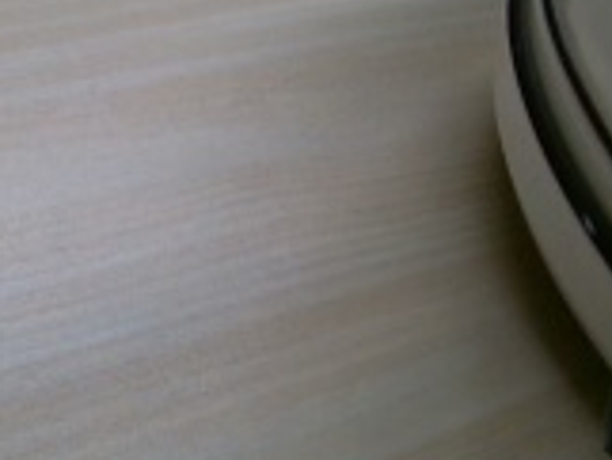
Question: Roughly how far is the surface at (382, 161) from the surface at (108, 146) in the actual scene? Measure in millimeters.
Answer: Approx. 58 mm

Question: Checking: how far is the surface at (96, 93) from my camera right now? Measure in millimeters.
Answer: Approx. 152 mm

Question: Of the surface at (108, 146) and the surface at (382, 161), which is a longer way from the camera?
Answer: The surface at (382, 161)

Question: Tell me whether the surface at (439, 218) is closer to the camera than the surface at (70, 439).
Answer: No

